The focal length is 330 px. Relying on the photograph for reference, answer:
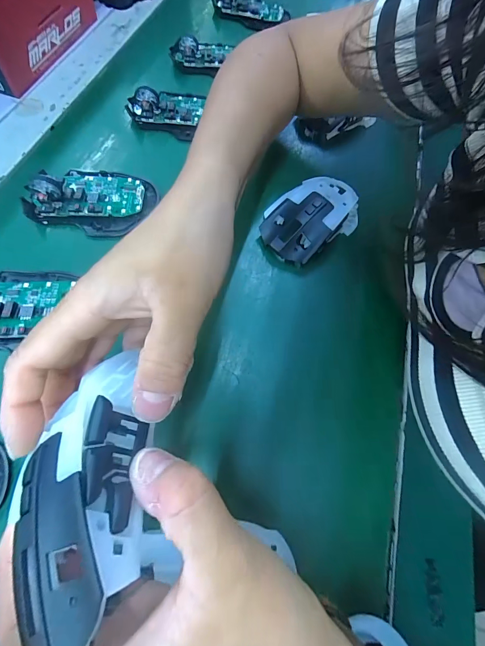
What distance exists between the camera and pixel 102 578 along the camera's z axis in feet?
0.400

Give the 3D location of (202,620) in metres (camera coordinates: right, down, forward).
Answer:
(-0.013, 0.095, 0.131)

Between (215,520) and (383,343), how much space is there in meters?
0.209

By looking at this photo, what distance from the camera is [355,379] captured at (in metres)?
0.289

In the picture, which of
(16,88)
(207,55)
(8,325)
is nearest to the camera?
(8,325)

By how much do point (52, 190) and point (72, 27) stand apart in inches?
10.73

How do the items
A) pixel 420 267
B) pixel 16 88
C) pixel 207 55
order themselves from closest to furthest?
pixel 420 267
pixel 16 88
pixel 207 55

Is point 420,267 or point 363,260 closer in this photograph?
point 420,267

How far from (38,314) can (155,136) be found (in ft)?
0.741

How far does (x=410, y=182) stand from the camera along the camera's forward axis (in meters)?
0.358

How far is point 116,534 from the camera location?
0.432ft

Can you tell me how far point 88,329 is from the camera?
154 mm

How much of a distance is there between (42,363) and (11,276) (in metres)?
0.175

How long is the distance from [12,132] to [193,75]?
0.724 ft

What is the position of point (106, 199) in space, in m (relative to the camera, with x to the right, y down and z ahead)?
(-0.129, -0.122, 0.304)

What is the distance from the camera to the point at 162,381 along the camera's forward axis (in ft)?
0.470

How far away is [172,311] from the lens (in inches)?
5.59

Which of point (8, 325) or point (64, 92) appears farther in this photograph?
point (64, 92)

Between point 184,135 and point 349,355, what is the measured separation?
0.940ft

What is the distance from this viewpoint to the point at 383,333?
0.943 feet

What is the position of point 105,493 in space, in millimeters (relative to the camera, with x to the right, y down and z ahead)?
(-50, 59, 137)

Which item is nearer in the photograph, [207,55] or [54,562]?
[54,562]

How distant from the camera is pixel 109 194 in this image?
12.00 inches
